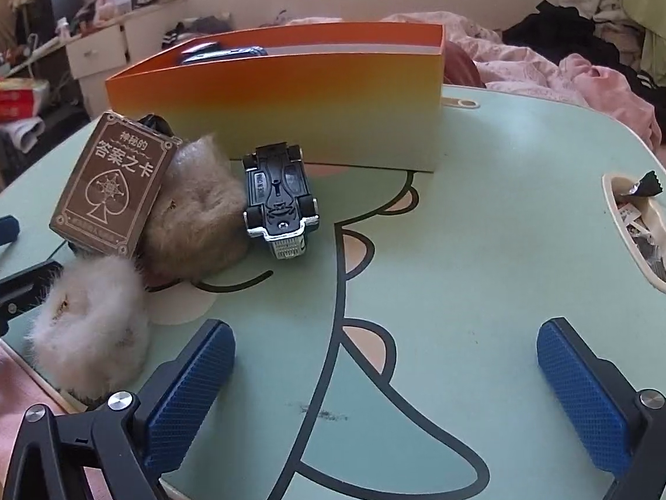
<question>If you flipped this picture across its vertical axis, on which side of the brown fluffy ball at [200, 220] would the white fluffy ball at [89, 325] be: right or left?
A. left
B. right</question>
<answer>B. right</answer>
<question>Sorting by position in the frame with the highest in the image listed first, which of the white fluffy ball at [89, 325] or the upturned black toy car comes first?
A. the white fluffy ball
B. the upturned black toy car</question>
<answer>B. the upturned black toy car</answer>
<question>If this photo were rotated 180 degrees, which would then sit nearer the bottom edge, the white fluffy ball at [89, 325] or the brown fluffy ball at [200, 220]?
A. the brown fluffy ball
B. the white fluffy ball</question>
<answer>A. the brown fluffy ball</answer>
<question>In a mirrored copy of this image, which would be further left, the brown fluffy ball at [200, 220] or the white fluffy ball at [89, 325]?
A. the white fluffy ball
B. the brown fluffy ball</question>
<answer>B. the brown fluffy ball</answer>
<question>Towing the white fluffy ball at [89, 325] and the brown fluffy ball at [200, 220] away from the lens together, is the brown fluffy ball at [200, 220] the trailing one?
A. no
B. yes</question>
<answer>A. no</answer>
